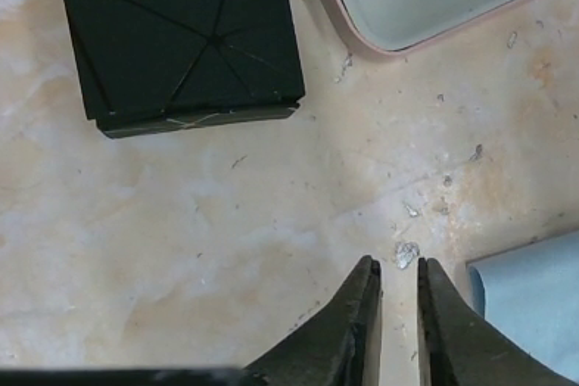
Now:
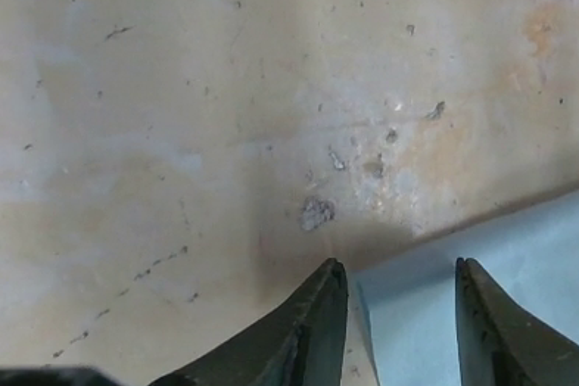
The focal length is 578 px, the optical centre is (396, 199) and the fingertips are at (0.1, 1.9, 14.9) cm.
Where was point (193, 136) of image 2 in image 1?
[305, 219]
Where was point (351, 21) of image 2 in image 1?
[395, 105]
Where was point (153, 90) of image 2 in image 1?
[271, 194]
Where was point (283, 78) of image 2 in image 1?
[357, 161]
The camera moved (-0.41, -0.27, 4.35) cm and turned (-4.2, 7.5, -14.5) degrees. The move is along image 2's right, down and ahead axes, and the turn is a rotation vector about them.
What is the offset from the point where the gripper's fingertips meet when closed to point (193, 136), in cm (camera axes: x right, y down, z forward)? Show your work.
Same point in image 1: (305, 219)
Lens distortion: small
With the camera's turn undone = (305, 219) rotated by (4.2, -7.5, 14.5) degrees = (229, 143)
Disparity in x = 229 − 193 = 36 px
Pixels from centre = 229 − 396 = -167 px
Depth = (focal length × move right − pixels from centre × move ahead) / disparity = (578 × (-0.41) − (-167) × 4.35) / 36 = (-236.98 − (-726.45)) / 36 = 489.47 / 36 = 13.6 cm
Right of the camera = (x − centre x) × depth / focal length = (193 − 396) × 13.6 / 578 = -4.8 cm
Down from the camera = (y − centre y) × depth / focal length = (136 − 199) × 13.6 / 578 = -1.5 cm
Offset = (right, down, depth) − fingertips = (-4.8, -1.5, 13.6) − (0.1, 1.9, 14.9) = (-4.9, -3.4, -1.3) cm
Would the fingertips close on that exact spot? no
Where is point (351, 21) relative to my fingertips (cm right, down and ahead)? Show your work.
Same point in image 1: (395, 105)
Lens distortion: small
With the camera's turn undone = (395, 105) rotated by (4.2, -7.5, 14.5) degrees = (349, 54)
Disparity in y = 54 − 21 = 33 px
Pixels from centre = 54 − 199 = -145 px
Depth = (focal length × move down − pixels from centre × move ahead) / disparity = (578 × (-0.27) − (-145) × 4.35) / 33 = (-156.06 − (-630.75)) / 33 = 474.69 / 33 = 14.4 cm
Right of the camera = (x − centre x) × depth / focal length = (351 − 396) × 14.4 / 578 = -1.1 cm
Down from the camera = (y − centre y) × depth / focal length = (21 − 199) × 14.4 / 578 = -4.4 cm
Offset = (right, down, depth) − fingertips = (-1.1, -4.4, 14.4) − (0.1, 1.9, 14.9) = (-1.2, -6.3, -0.5) cm
Would the fingertips close on that exact spot? no
